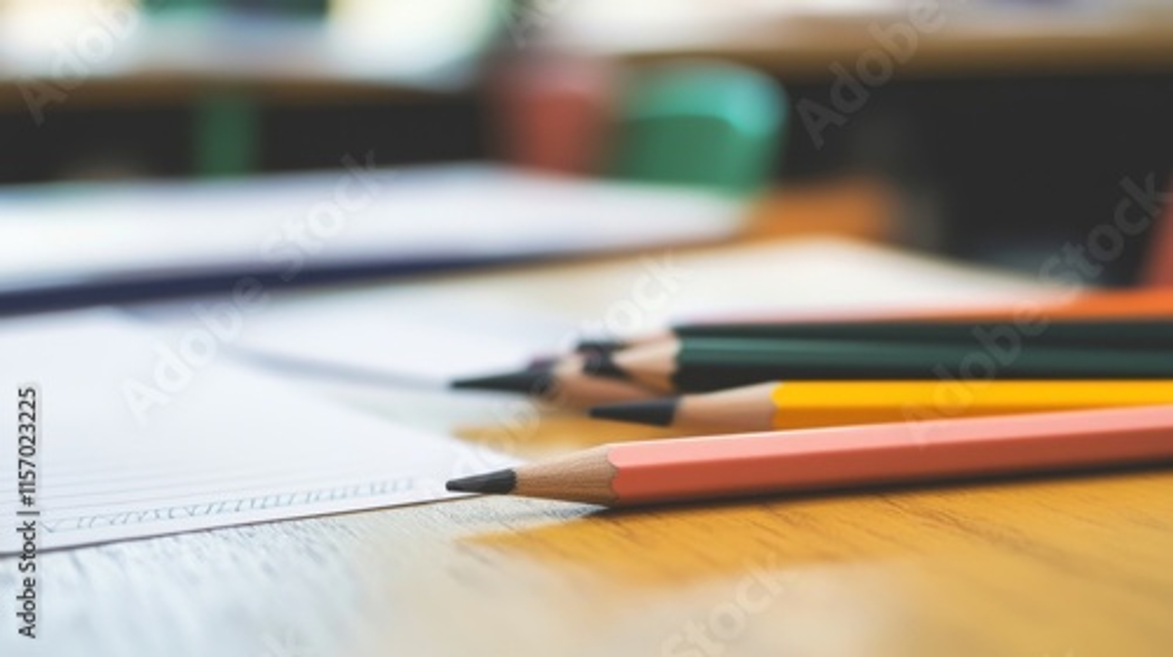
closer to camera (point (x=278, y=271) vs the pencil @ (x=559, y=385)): pencil @ (x=559, y=385)
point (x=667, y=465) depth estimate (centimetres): 28.3
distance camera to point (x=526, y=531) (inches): 11.1
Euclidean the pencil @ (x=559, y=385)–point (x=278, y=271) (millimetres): 131
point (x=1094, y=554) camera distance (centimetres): 27.8
